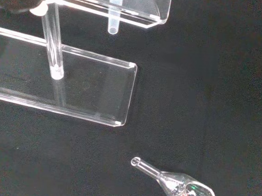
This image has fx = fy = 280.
Estimate the distance from the camera to pixel (113, 165). (in meters)
0.336 m.
Tell me how far into the scene the stopper located at (180, 193) sits, measured from the camera. (in meters)
0.327 m.
Find how much deeper pixel (200, 31) is than pixel (1, 66) in this image. (in meters)
0.092 m.
Say the depth of pixel (189, 125). (in meters)
0.379 m.
Tell me how far into the scene the base plate located at (79, 87) sits, measured from the camera. (in meters)
0.373 m.
Which is the more distant of pixel (12, 105) and pixel (160, 17)?
Pixel (12, 105).
Can you measure the stopper located at (180, 193) to the base plate located at (79, 87) in meters?
0.183 m.
